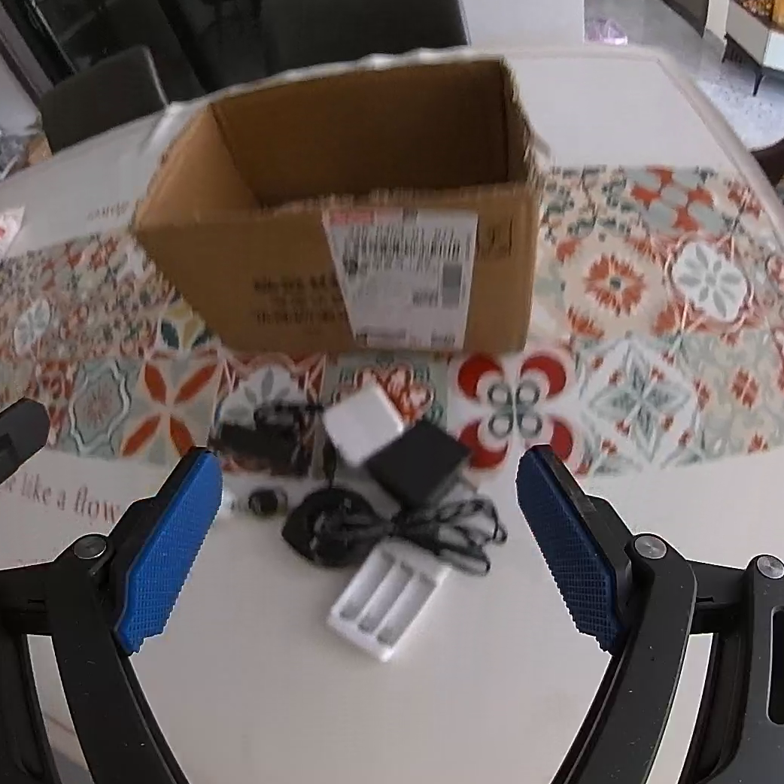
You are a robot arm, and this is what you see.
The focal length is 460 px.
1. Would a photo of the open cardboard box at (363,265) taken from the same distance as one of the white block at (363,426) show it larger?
yes
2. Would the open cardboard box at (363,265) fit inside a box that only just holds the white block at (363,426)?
no
